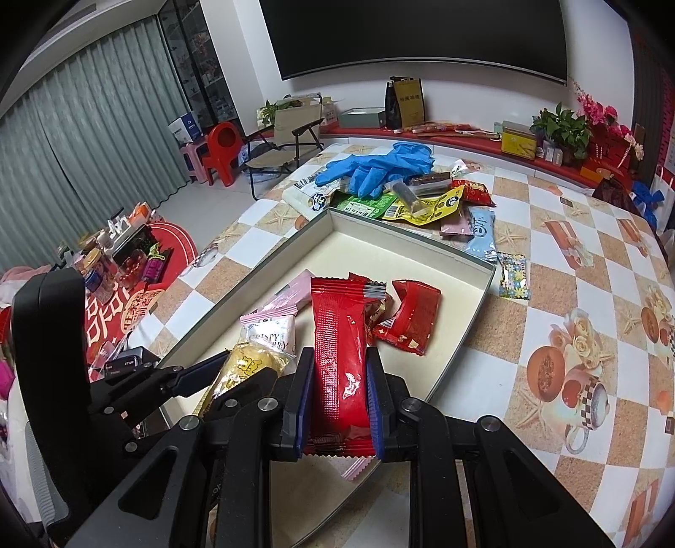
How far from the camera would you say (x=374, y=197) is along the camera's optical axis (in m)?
0.347

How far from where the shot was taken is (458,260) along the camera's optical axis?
0.746 feet

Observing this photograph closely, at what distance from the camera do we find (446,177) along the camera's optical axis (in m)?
0.351

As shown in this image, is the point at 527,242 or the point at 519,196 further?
the point at 519,196

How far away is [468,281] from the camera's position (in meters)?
0.233

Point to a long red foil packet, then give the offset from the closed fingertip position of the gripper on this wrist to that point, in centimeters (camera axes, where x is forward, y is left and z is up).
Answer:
(338, 358), offset (-2.1, 0.2, 0.7)

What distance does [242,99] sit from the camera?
5.574ft

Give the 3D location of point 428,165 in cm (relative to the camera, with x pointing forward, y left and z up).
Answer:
(37.0, -14.1, 19.8)

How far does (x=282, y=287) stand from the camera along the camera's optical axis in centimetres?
28.3

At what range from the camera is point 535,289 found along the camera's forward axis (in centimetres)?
21.3

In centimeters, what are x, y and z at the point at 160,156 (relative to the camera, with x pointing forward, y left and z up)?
(201.5, 191.4, 140.5)

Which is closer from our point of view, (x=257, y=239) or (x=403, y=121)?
(x=257, y=239)

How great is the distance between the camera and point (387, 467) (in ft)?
0.498

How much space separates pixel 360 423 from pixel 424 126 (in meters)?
1.489

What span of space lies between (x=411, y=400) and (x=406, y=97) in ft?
4.914

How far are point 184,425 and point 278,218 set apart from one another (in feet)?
1.155

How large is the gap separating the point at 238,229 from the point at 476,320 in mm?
345

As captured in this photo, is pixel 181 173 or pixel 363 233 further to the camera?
pixel 181 173
